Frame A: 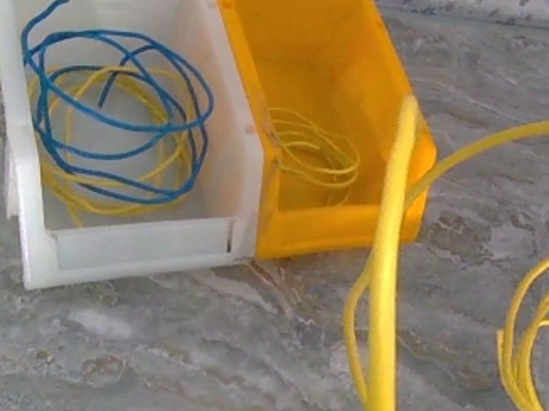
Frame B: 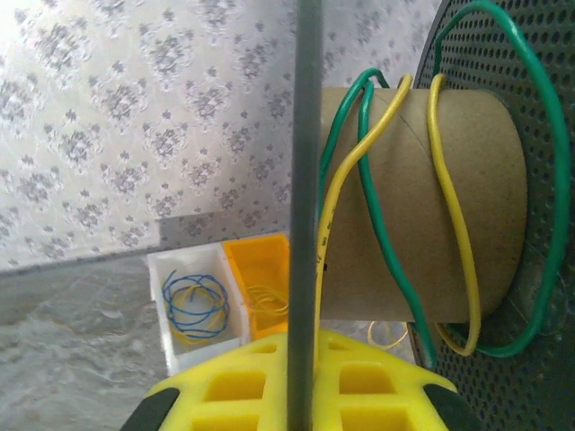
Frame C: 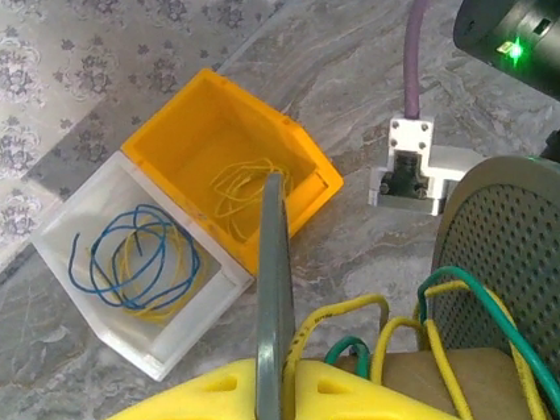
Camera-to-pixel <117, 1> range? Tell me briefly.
It's 50.8 centimetres away.
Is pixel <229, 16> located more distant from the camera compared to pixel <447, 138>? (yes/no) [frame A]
no
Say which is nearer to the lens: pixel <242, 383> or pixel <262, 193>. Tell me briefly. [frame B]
Pixel <242, 383> is in front.
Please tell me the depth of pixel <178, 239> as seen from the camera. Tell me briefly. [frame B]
I'd say 68.1 centimetres.
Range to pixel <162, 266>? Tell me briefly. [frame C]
Somewhere near 48.7 centimetres.
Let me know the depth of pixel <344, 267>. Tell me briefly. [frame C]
It's about 46.8 centimetres away.
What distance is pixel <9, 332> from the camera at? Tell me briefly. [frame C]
The depth is 54.3 centimetres.
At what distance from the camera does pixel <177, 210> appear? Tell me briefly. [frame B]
Depth: 62.7 centimetres.
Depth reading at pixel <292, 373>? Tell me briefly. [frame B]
5.3 centimetres.
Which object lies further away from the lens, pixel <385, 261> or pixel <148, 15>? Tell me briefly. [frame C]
Pixel <148, 15> sits farther back.
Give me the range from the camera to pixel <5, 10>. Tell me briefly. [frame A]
About 35.8 centimetres from the camera.
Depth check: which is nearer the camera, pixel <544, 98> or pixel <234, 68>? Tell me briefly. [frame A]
I'd say pixel <234, 68>.
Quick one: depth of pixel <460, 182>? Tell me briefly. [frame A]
53.2 centimetres.
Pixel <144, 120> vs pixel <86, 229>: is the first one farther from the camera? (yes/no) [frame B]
no
